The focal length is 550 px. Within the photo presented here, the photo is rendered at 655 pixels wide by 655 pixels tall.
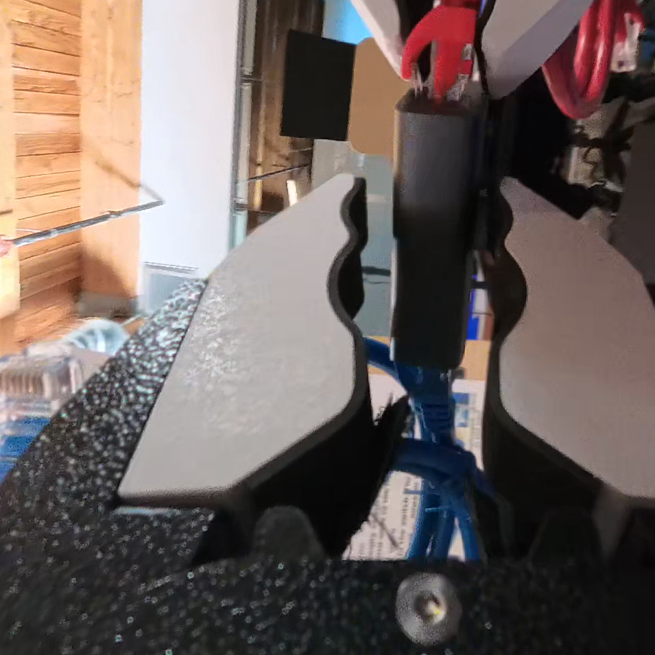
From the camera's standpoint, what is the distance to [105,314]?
14.554 feet

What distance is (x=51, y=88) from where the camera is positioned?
3.620 meters

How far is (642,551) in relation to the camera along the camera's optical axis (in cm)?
6.1

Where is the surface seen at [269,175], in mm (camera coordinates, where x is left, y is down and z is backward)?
(444, -1303, -4503)

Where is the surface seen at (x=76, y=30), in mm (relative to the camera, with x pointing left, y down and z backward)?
(1633, -2018, -3683)

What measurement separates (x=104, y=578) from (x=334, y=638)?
0.082ft

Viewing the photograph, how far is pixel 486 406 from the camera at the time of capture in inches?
2.97

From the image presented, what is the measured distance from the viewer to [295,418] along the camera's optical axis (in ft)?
0.249

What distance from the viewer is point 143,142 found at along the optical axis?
3.995 meters

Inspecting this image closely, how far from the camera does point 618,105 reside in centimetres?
218.5

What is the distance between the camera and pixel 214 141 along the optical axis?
3.930m

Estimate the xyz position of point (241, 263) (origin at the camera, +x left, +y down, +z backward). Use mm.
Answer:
(14, -13, -101)

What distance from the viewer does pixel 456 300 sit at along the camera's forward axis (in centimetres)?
11.9
